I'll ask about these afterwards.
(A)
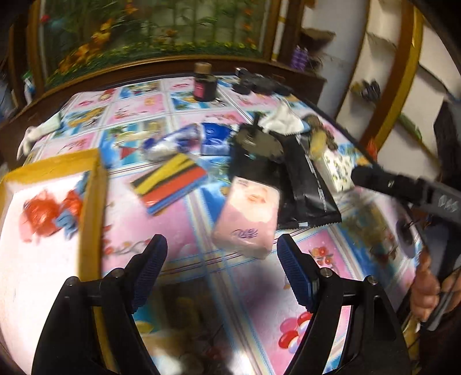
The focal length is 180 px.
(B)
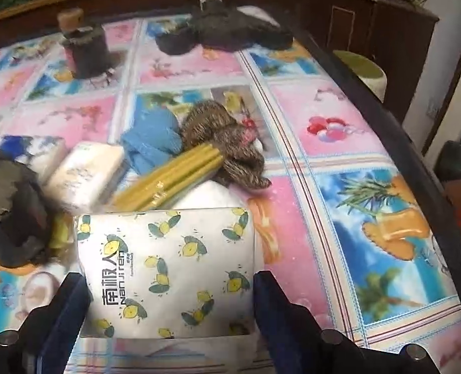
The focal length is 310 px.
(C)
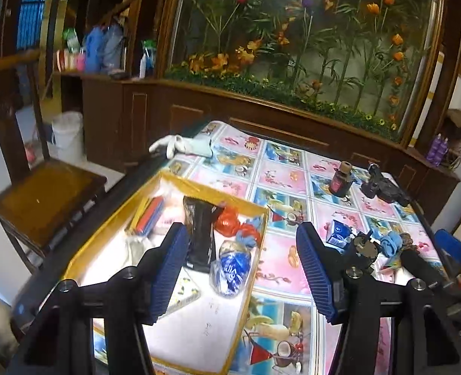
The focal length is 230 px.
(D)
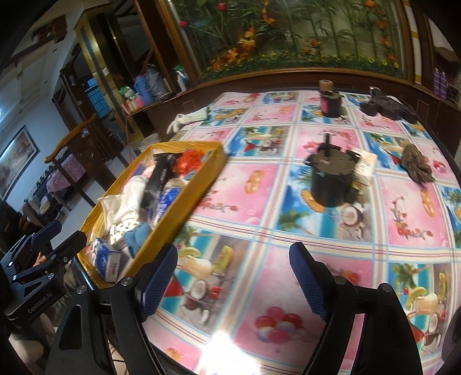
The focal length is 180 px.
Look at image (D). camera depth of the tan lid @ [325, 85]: 310 millimetres
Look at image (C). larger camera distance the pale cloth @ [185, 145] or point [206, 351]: the pale cloth @ [185, 145]
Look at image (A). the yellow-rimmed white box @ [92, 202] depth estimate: 144 millimetres
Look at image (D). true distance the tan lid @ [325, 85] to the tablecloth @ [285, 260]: 388 millimetres
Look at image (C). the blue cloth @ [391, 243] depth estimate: 400 millimetres
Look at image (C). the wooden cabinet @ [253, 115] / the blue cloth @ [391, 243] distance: 1173 millimetres
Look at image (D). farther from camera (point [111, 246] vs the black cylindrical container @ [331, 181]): point [111, 246]
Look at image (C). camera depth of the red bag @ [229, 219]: 398 millimetres
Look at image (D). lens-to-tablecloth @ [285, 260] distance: 184 millimetres
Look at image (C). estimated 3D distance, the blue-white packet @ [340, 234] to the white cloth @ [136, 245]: 368 millimetres
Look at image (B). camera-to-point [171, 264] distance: 111 millimetres
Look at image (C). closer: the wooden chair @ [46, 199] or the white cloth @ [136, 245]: the white cloth
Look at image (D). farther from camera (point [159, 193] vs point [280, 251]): point [159, 193]
